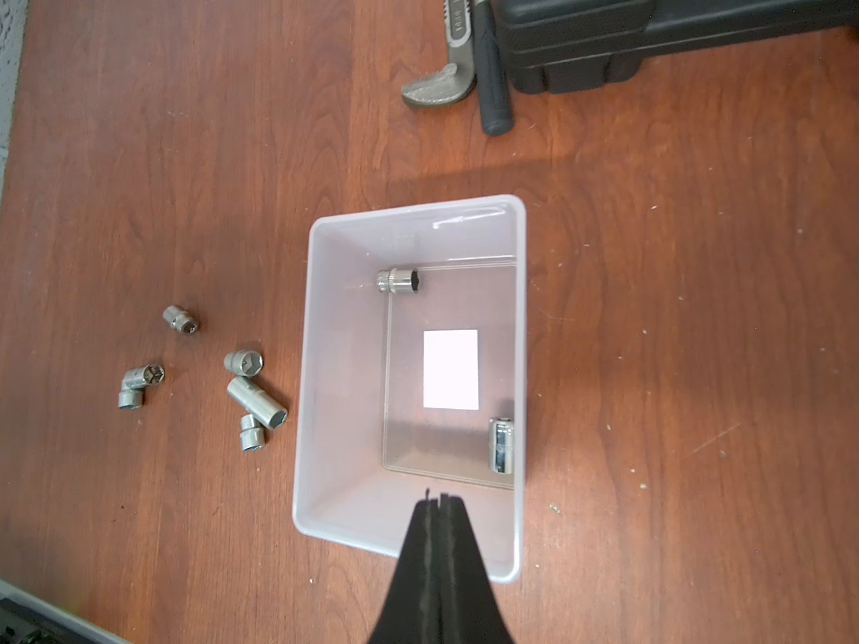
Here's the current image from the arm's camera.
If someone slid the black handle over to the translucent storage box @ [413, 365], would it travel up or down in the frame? down
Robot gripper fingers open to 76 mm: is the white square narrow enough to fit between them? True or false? true
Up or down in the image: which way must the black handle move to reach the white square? down
